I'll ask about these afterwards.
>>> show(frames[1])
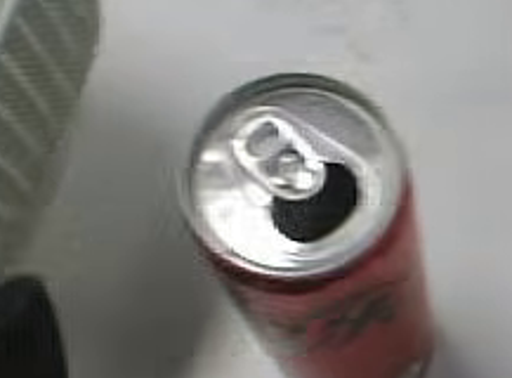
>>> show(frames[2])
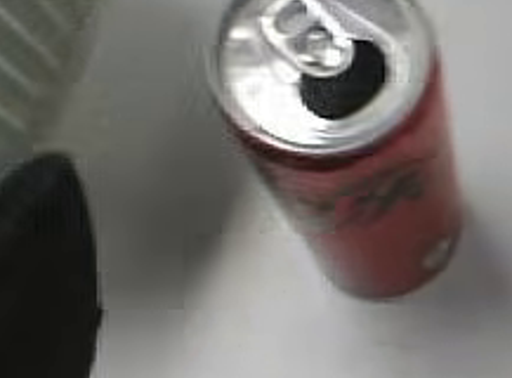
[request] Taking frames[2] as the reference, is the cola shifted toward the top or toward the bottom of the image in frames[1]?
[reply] Toward the bottom.
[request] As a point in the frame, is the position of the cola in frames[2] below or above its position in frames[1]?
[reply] Above.
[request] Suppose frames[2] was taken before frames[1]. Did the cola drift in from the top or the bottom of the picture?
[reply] The top.
